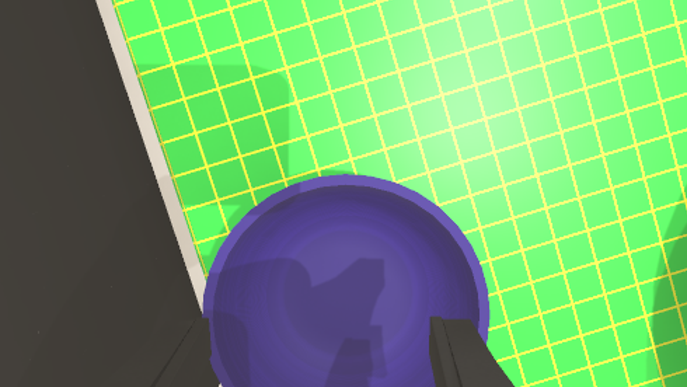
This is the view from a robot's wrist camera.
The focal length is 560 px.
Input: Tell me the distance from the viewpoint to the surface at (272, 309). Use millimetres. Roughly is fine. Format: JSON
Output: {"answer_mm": 182}
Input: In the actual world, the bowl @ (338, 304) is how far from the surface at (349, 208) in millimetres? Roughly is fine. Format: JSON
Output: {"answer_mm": 33}
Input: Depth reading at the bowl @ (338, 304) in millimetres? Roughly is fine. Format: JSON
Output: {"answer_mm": 183}
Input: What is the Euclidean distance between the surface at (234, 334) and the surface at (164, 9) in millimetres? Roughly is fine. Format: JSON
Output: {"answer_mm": 104}
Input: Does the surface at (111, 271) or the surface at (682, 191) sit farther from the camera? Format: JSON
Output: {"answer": "surface at (111, 271)"}
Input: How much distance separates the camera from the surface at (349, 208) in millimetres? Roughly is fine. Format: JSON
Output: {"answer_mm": 174}
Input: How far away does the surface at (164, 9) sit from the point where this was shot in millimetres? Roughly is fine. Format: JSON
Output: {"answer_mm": 178}
